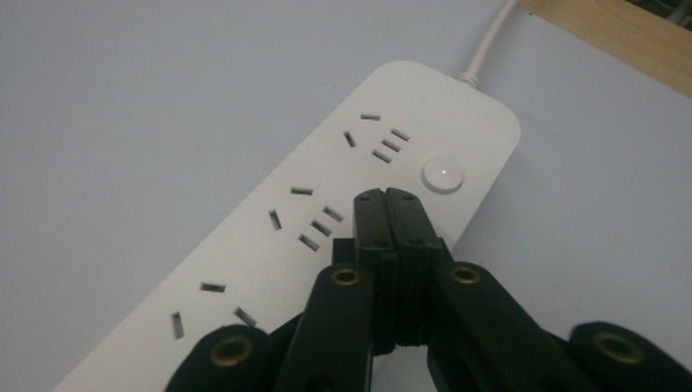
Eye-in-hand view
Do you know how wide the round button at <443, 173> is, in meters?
0.014 meters
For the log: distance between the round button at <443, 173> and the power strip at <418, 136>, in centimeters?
1.9 centimeters
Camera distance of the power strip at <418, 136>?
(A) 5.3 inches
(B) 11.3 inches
A
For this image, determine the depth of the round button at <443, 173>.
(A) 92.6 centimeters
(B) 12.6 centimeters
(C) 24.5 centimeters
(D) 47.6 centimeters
B
